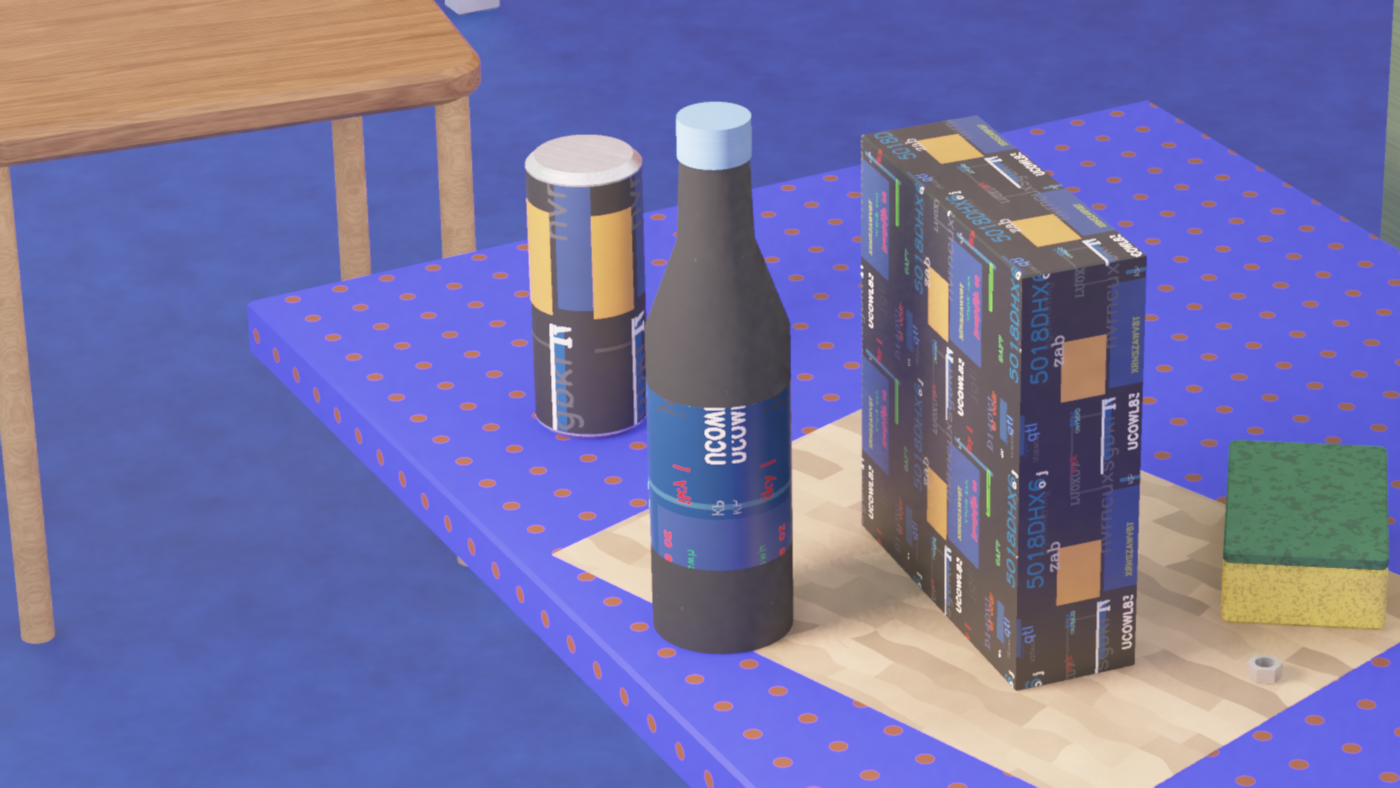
the spot at (776, 457) camera distance (feet):
5.7
d(the box at (1002, 398), the bottle at (719, 408)) (feet):
0.4
the spot at (813, 381) vs the bottle at (719, 408) depth delta (feet):
0.9
camera-to-nut at (1264, 669) distance (feet):
5.7
